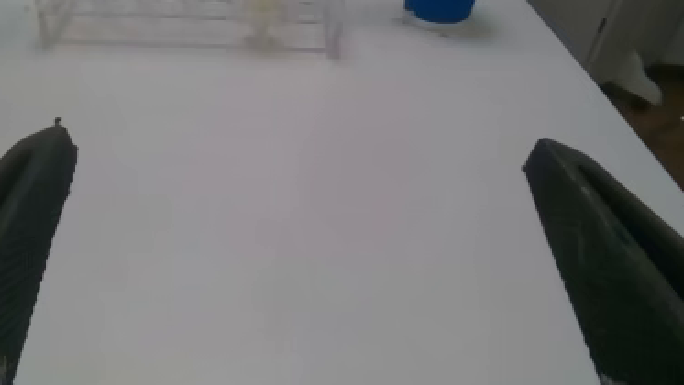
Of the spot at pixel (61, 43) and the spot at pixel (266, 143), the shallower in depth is the spot at pixel (266, 143).
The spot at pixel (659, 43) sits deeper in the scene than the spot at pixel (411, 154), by 152.9 cm.
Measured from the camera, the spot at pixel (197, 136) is 38.3 cm away.
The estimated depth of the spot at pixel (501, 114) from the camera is 44.4 cm.
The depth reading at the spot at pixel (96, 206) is 32.5 cm.
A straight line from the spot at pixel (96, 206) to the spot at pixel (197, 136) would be 8.6 cm long.
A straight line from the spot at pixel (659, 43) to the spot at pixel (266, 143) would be 187.5 cm long.
